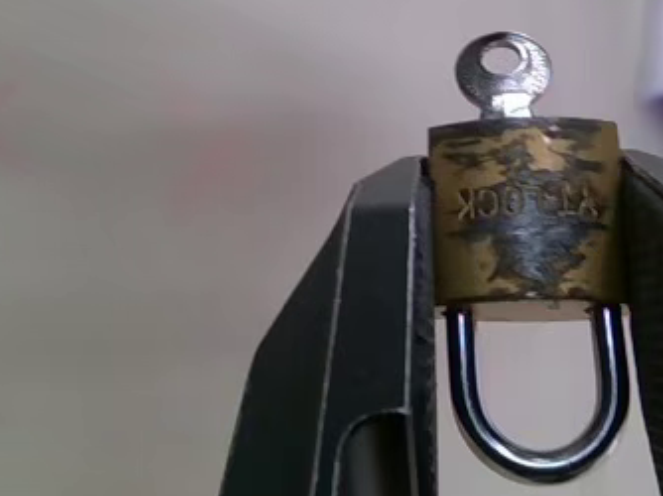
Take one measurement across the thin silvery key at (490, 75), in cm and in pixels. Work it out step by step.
Real size ≈ 1.2 cm
Edges: (455, 75), (550, 75)
Size in pixels = 550 - 455 = 95 px
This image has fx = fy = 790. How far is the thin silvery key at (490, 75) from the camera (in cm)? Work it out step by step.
Distance = focal length · real size / size in pixels = 790 · 1.2 / 95 = 10.0 cm
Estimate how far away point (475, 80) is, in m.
0.102
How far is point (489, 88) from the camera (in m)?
0.101
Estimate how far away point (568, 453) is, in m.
0.085
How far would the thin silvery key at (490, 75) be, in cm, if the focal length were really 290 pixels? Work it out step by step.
Distance = focal length · real size / size in pixels = 290 · 1.2 / 95 = 3.7 cm
